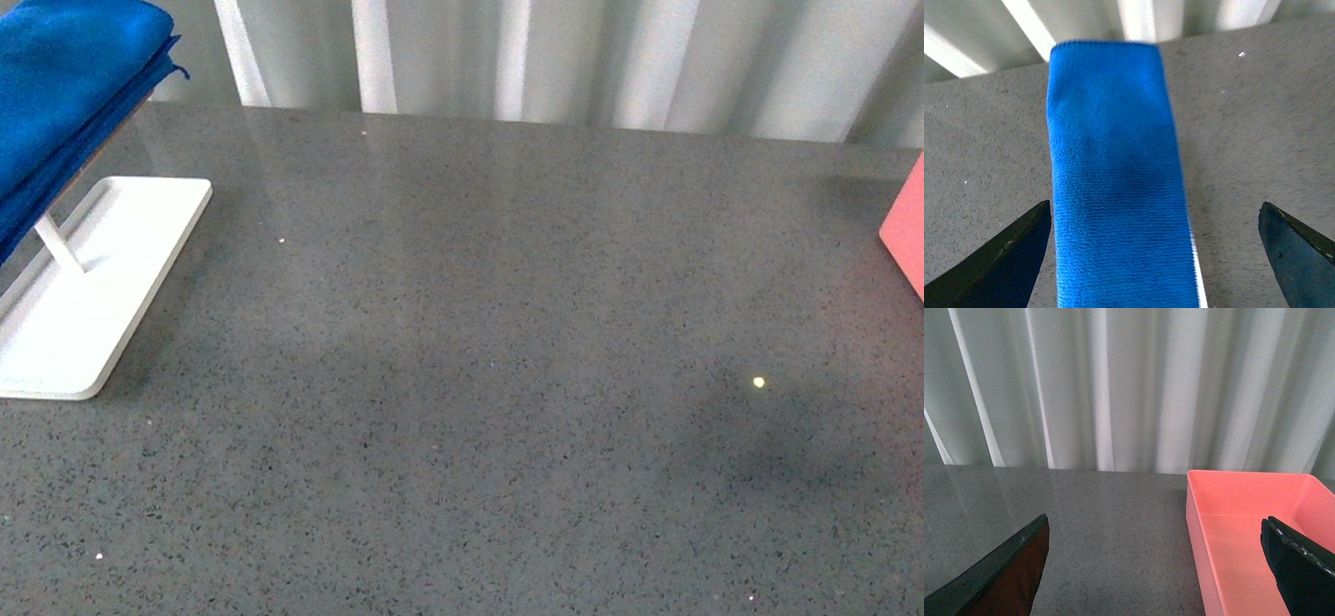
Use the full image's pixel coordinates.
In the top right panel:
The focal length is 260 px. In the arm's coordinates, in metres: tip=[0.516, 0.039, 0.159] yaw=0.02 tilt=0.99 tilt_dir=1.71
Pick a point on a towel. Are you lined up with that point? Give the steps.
Towel: pixel (1117, 180)
Going straight down, the gripper lands at: (1160, 238)
Error right in the image ≈ -0.026 m
Error up in the image ≈ 0.037 m
Image right, in the arm's axes = (cos(yaw), sin(yaw)) = (cos(0.02), sin(0.02)) = (1.000, 0.020)
Image up, in the arm's axes = (-sin(yaw), cos(yaw)) = (-0.020, 1.000)
Move = error right × image right + error up × image up = -0.026 × (1.000, 0.020) + 0.037 × (-0.020, 1.000) = (-0.027, 0.036) m
Goal = tip + move = (0.516, 0.039) + (-0.027, 0.036) = (0.489, 0.075) m
Length of the move = √((-0.027)² + 0.036²) = 0.045 m
Lined up (within 0.02 m)? 0.045 ≥ 0.02, so no
